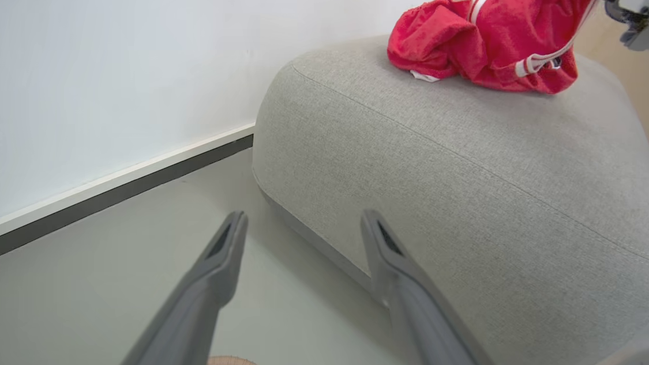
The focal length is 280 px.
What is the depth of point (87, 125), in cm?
46.1
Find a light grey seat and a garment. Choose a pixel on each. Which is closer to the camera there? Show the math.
Light grey seat: pixel (508, 179), depth ≈ 28.6 cm
Garment: pixel (490, 34), depth ≈ 31.9 cm
Comparison: 28.6 < 31.9
Closer: light grey seat
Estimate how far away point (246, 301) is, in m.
0.483
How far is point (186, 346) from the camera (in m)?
0.061
